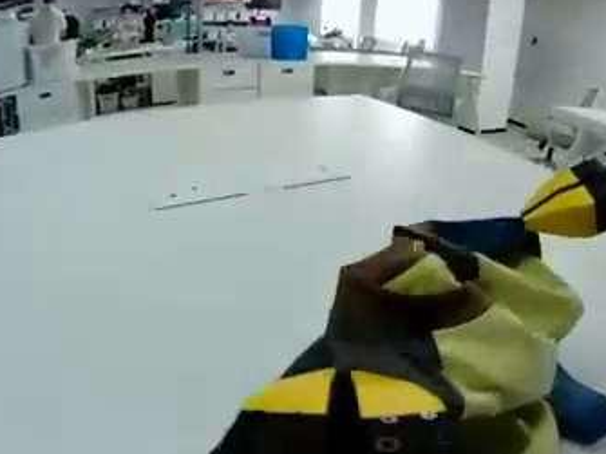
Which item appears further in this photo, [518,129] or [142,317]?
[518,129]

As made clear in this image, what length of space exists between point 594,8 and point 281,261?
5.10 meters

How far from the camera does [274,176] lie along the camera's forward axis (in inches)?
22.58

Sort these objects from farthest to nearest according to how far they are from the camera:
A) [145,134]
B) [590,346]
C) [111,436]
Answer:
[145,134] → [590,346] → [111,436]

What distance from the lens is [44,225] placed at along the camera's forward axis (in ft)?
1.37

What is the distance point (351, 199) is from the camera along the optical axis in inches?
20.41

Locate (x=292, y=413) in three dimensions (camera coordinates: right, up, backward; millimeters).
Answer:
(-4, -48, -90)

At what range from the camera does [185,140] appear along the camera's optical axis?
734 mm

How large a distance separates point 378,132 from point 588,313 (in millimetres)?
628

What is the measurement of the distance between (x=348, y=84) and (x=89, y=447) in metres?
3.22

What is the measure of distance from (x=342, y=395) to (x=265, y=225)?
351mm

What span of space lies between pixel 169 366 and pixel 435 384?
0.661 feet

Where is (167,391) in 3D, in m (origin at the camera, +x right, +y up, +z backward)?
(-0.097, -0.114, -0.238)

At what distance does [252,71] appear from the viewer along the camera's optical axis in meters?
2.38

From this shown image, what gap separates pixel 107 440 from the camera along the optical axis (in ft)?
0.64

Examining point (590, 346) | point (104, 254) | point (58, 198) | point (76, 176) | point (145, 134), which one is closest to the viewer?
point (590, 346)

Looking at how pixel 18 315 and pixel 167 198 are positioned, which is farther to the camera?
pixel 167 198

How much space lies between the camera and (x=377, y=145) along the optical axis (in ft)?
2.46

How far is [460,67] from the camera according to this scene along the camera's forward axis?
8.352 ft

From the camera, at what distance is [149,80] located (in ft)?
14.56

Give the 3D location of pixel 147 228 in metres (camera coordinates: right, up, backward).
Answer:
(-0.185, -0.003, -0.427)

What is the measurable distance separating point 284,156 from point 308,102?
522 mm

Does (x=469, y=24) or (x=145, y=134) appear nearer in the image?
(x=145, y=134)
